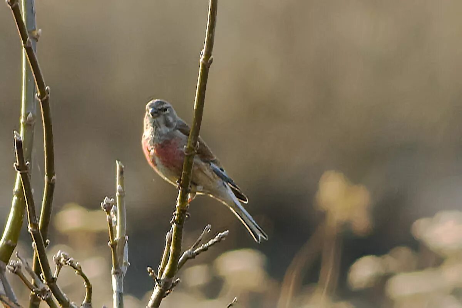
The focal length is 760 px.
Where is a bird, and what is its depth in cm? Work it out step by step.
Pixel: (203, 166)
Endpoints: (145, 109), (266, 239)
Size in pixels = sqrt((266 - 145)^2 + (239 - 109)^2) = 178 px
Physical size ≈ 12.6 cm
Distance from the camera = focal length * physical size / size in pixels = 760 * 12.6 / 178 = 53.8 cm
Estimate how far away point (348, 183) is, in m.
0.653
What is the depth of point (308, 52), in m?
0.661
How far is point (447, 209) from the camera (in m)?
0.649
